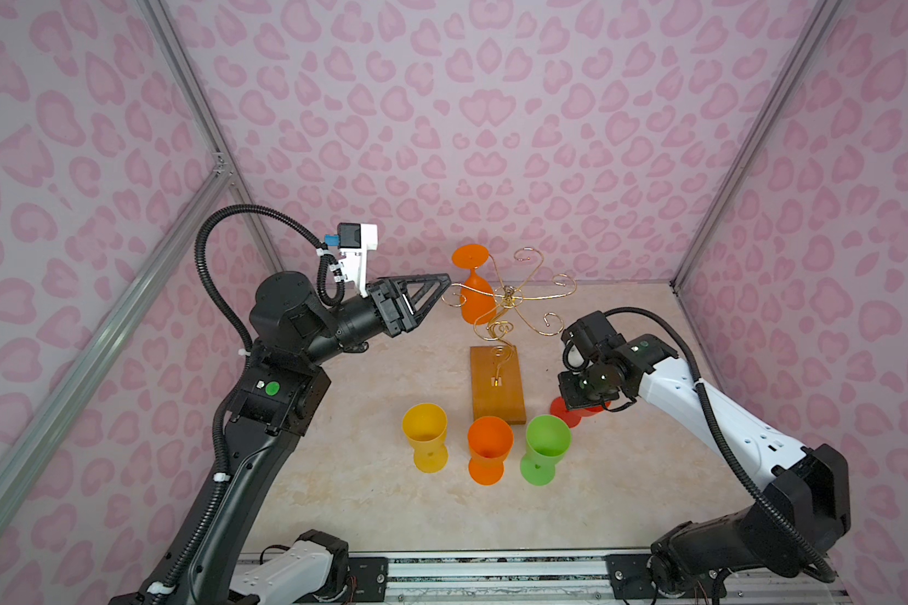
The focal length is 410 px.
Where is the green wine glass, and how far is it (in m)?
(549, 439), 0.818 m
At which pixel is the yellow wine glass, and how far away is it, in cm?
(425, 426), 83.6 cm
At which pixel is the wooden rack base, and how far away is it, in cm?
(497, 392), 99.0 cm
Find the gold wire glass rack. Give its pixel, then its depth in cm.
(495, 329), 84.3 cm
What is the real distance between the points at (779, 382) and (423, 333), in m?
0.839
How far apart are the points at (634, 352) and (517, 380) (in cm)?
45.0
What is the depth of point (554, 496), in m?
0.848
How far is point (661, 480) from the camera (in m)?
0.867
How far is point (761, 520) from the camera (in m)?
0.440
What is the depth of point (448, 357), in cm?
106.0
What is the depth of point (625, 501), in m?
0.845
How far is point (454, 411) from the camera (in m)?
0.970
